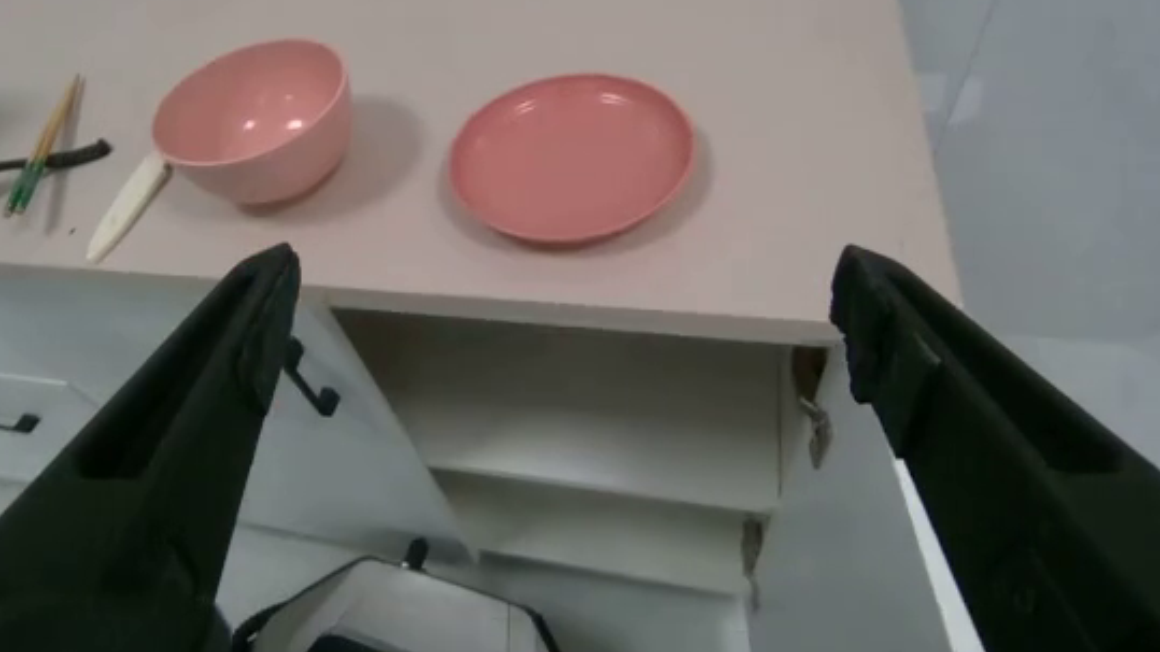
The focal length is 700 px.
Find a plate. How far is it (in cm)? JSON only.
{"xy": [571, 158], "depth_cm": 49.9}
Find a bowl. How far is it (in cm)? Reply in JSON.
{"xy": [255, 115], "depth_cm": 55.5}
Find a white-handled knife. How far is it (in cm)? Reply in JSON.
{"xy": [145, 183], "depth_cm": 56.2}
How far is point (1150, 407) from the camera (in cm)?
107.6
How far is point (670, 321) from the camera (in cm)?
40.9
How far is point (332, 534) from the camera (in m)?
1.125
